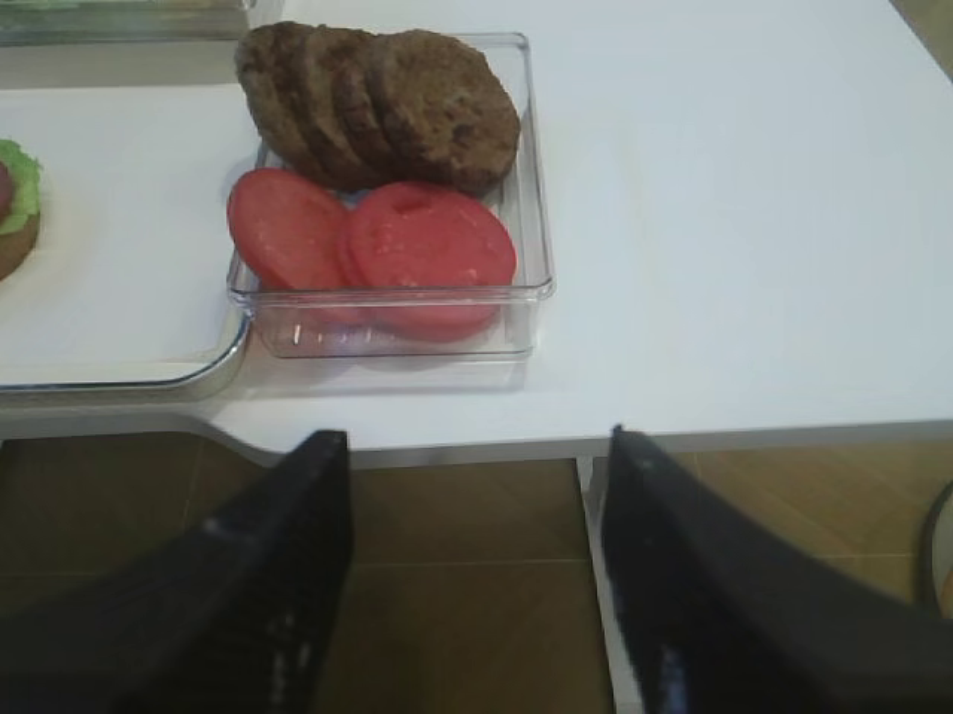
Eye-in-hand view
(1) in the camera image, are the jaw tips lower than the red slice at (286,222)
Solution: yes
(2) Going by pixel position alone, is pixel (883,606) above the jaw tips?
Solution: no
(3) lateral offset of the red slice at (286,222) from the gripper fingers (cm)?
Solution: 8 to the left
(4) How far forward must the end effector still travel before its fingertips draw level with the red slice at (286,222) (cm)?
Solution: 20
